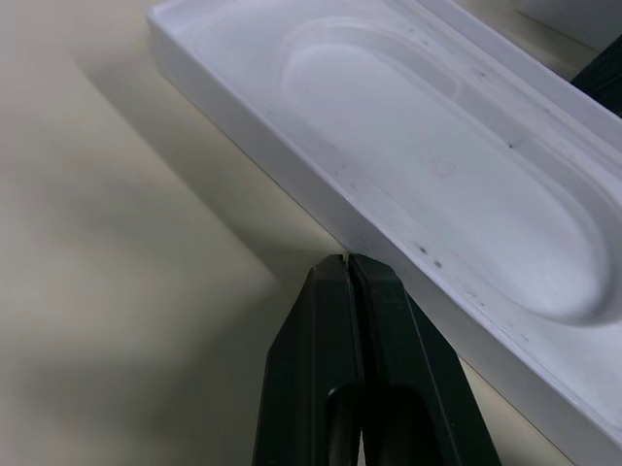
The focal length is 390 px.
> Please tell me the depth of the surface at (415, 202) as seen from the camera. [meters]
The depth is 0.114m.
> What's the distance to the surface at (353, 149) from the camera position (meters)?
Close to 0.118m.
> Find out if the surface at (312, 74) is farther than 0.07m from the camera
Yes.
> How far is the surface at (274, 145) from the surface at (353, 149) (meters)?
Roughly 0.028m.
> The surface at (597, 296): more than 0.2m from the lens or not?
No.
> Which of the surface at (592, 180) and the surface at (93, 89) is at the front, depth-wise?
That would be the surface at (93, 89).
